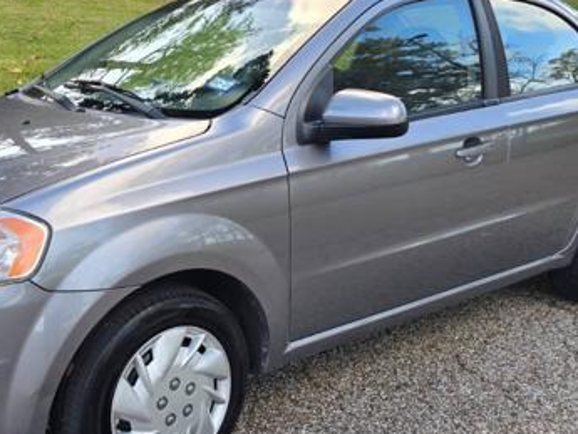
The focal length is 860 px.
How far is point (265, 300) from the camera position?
2953mm

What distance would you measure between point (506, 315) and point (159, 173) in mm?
2340

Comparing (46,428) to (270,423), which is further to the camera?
(270,423)

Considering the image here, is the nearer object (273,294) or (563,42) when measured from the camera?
(273,294)

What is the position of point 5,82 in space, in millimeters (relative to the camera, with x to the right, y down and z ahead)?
(-3012, -1423, 8912)

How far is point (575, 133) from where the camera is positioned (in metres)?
4.12

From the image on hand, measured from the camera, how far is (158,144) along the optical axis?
276cm

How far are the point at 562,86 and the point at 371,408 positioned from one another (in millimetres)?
1836

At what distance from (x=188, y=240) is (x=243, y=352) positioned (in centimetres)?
49

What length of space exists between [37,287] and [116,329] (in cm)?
29

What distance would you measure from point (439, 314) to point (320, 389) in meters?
1.05

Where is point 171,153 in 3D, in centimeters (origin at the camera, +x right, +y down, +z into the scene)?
(-37, -20, 273)

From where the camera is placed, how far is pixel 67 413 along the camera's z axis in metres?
2.53

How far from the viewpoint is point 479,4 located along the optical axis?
3.84 m

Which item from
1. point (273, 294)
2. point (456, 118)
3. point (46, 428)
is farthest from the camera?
point (456, 118)

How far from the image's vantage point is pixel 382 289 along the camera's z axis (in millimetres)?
3383

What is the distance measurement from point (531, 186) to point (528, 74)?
1.71ft

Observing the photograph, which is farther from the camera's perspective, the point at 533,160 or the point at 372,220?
the point at 533,160

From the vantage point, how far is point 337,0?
11.2ft

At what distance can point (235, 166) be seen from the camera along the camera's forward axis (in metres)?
2.84

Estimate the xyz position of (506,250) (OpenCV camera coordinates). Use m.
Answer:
(0.95, 0.14, 3.92)

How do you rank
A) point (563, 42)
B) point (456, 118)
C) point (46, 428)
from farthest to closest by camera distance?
point (563, 42), point (456, 118), point (46, 428)

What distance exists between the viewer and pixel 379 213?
10.7ft
